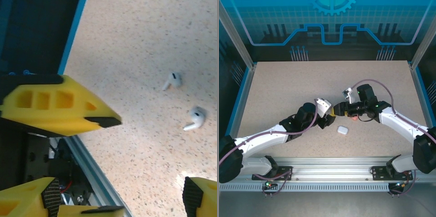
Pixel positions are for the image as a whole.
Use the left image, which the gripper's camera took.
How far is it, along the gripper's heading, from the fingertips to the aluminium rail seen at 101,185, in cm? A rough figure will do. Approximately 23 centimeters
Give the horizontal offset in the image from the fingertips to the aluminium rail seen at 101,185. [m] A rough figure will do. Left by 0.03 meters
